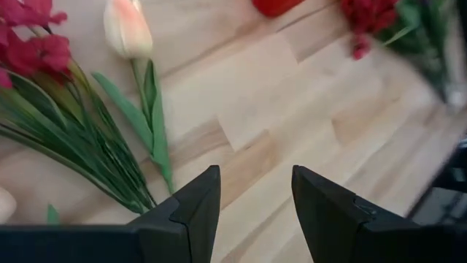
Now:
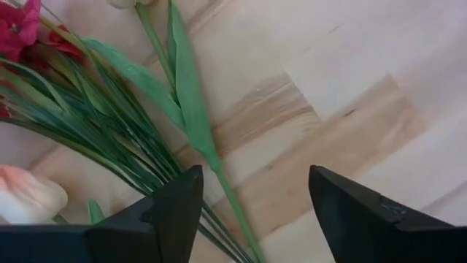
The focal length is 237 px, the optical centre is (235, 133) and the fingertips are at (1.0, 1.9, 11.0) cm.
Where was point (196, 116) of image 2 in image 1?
[161, 140]
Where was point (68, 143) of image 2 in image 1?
[46, 151]
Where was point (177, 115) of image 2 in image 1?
[149, 138]
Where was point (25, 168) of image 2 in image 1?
out of view
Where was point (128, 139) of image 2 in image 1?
[105, 152]
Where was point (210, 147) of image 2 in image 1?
[166, 163]
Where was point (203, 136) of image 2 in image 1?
[163, 154]
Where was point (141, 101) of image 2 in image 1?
[118, 124]
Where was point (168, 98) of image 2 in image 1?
[145, 125]
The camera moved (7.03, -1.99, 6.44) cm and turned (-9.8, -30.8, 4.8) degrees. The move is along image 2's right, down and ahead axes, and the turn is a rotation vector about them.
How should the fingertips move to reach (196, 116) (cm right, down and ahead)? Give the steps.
Match in image 1: (161, 140)
Lens distortion: small
Without the rotation = (161, 140) rotated by (9.8, 30.8, -4.8) degrees = (291, 99)
Shift in x = 291 − 196 = 95 px
Pixels from centre = 291 − 235 = 56 px
Depth = (focal length × move right − pixels from centre × move ahead) ÷ shift = (237 × 7.03 − 56 × 6.44) ÷ 95 = (1666.11 − 360.64) ÷ 95 = 1305.47 ÷ 95 = 13.7 cm
Right of the camera = (x − centre x) × depth ÷ focal length = (196 − 235) × 13.7 ÷ 237 = -2.3 cm
Down from the camera = (y − centre y) × depth ÷ focal length = (116 − 133) × 13.7 ÷ 237 = -1.0 cm
From the fingertips = (right, down, depth) − fingertips = (-2.3, -1.0, 13.7) − (1.0, 1.9, 11.0) = (-3.3, -2.9, 2.7) cm
Would the fingertips close on that exact spot? no
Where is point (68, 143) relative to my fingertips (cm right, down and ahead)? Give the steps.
Match in image 1: (46, 151)
Lens distortion: small
Without the rotation = (46, 151) rotated by (9.8, 30.8, -4.8) degrees = (203, 118)
Shift in x = 203 − 68 = 135 px
Pixels from centre = 203 − 235 = -32 px
Depth = (focal length × move right − pixels from centre × move ahead) ÷ shift = (237 × 7.03 − (-32) × 6.44) ÷ 135 = (1666.11 − (-206.08)) ÷ 135 = 1872.19 ÷ 135 = 13.9 cm
Right of the camera = (x − centre x) × depth ÷ focal length = (68 − 235) × 13.9 ÷ 237 = -9.8 cm
Down from the camera = (y − centre y) × depth ÷ focal length = (143 − 133) × 13.9 ÷ 237 = 0.6 cm
From the fingertips = (right, down, depth) − fingertips = (-9.8, 0.6, 13.9) − (1.0, 1.9, 11.0) = (-10.8, -1.3, 2.9) cm
Would the fingertips close on that exact spot? no
